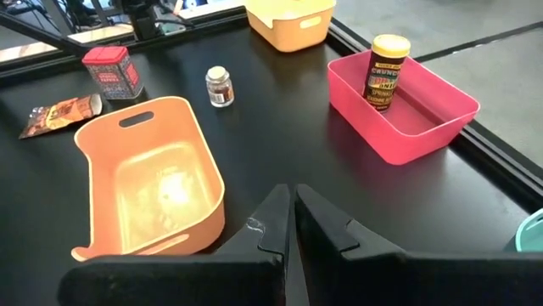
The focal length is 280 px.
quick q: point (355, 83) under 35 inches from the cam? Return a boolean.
true
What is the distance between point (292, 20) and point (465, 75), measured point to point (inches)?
Close to 77 inches.
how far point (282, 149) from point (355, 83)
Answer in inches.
I get 7 inches.
